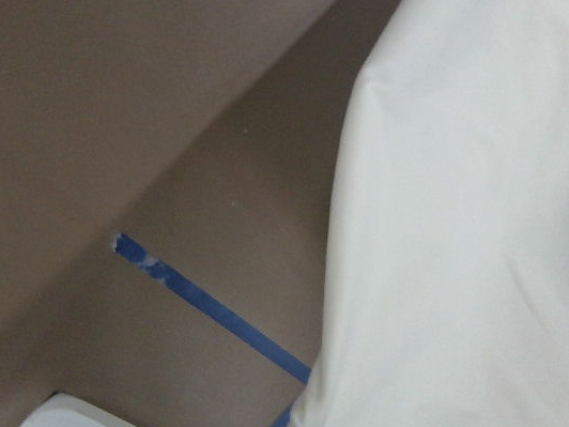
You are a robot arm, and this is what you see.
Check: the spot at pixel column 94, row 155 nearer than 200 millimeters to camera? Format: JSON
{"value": false}
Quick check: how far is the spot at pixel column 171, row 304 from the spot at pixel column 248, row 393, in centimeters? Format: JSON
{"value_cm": 8.4}
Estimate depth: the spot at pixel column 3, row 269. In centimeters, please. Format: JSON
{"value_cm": 25.7}
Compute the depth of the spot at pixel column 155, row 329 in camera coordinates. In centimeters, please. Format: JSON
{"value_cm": 29.7}
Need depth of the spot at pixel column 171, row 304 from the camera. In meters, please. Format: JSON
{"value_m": 0.296}
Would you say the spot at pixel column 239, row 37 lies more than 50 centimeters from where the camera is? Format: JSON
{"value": false}
